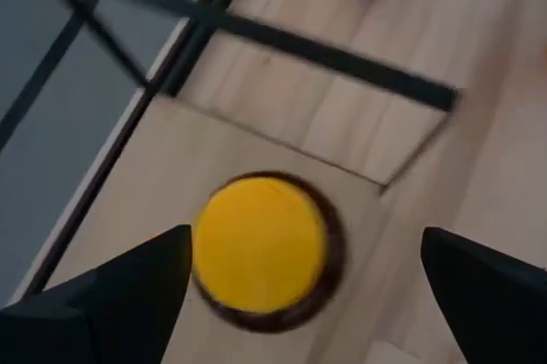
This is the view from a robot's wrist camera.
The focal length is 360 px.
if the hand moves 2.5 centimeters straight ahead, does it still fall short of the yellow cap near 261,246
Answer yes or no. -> No
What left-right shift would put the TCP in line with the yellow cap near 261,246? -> Maybe 1.7 centimeters left.
